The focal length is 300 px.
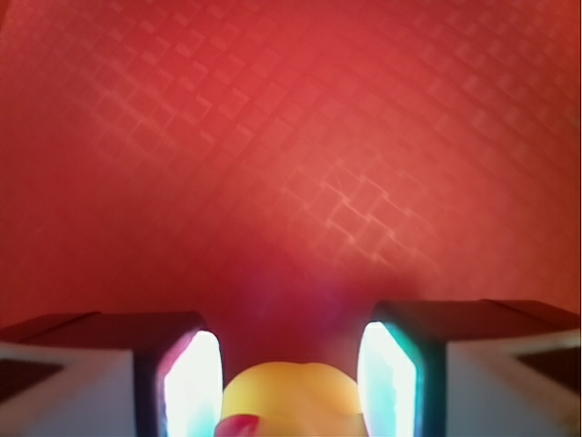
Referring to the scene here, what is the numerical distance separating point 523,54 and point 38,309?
19.3cm

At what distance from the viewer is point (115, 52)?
0.10 meters

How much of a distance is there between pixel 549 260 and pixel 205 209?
11.6 centimetres

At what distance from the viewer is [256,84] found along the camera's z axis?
9.9 cm

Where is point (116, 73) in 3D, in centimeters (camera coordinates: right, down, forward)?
(-5.6, -5.3, 10.1)

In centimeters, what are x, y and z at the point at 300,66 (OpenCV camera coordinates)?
(0.8, -5.2, 9.9)

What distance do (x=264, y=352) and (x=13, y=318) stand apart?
0.09 meters

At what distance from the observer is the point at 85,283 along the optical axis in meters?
0.10

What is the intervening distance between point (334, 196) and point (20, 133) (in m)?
0.12

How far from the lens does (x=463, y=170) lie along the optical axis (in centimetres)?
9.5

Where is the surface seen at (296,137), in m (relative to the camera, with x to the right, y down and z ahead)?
(0.007, -0.028, 0.098)

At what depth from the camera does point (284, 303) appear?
9.5 cm

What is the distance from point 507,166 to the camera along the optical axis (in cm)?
9.4

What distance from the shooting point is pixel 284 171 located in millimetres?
97

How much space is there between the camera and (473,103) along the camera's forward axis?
0.314 ft

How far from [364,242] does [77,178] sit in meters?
0.10

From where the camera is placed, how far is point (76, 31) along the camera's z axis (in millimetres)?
103

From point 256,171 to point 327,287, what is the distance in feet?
0.14
